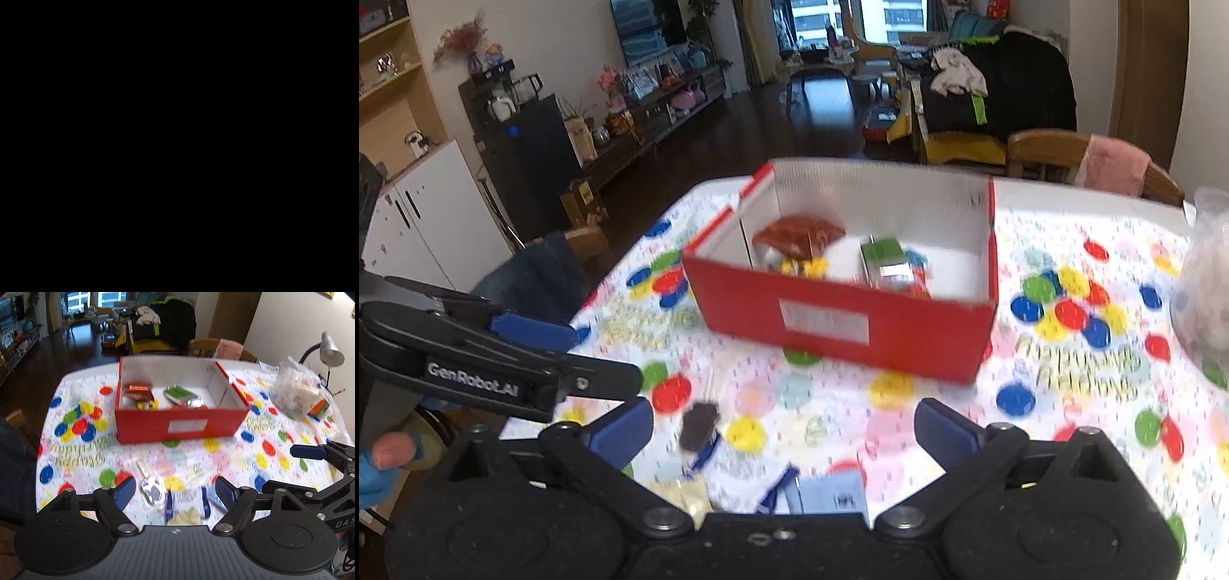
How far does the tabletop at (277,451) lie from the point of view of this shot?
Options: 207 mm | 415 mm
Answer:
415 mm
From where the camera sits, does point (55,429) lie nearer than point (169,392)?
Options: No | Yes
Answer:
Yes
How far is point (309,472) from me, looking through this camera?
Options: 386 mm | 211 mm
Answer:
386 mm
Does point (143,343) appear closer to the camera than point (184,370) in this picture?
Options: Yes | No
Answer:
No
